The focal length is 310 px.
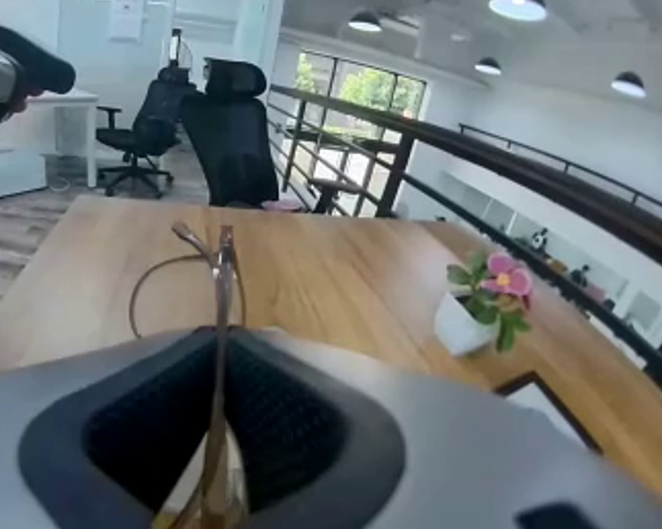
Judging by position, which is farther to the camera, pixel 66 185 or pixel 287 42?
pixel 287 42

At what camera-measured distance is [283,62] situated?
4.481m

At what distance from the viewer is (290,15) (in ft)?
13.214

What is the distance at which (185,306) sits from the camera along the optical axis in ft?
1.193

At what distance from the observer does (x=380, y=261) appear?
0.615 meters

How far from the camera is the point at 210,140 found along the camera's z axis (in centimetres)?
109.0

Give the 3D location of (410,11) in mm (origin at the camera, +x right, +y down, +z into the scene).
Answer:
(1806, -4374, 4662)

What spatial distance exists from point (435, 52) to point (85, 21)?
5.606m

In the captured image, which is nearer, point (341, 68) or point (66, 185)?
point (66, 185)

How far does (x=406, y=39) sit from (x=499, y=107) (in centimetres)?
222.8

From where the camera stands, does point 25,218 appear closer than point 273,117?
Yes

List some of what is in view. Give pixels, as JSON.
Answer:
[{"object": "glasses", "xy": [222, 298]}]

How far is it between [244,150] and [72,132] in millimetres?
2322

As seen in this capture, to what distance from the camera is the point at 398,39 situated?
489.2cm

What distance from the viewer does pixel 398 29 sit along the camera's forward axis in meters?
4.723

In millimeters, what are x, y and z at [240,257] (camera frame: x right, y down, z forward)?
(-142, -8, 490)

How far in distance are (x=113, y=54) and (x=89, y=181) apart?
131.2cm

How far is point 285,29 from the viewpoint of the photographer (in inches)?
162.05
